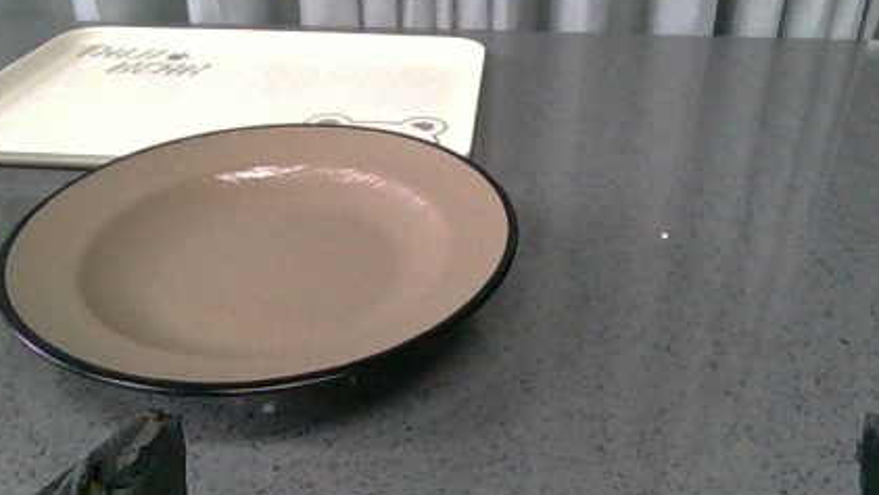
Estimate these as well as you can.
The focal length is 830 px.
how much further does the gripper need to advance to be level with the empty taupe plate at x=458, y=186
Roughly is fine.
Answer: 30 centimeters forward.
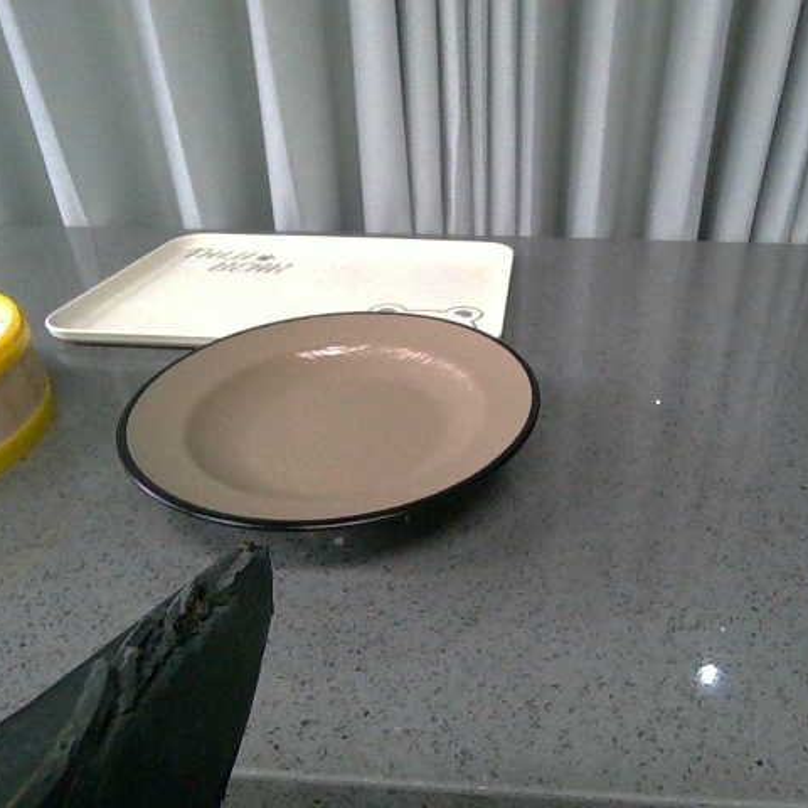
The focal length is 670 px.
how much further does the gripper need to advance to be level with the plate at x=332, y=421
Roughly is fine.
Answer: 27 centimeters forward.
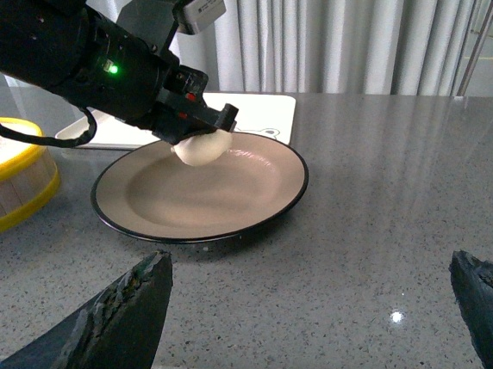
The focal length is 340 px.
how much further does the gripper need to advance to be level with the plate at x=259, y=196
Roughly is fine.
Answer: 25 centimeters forward.
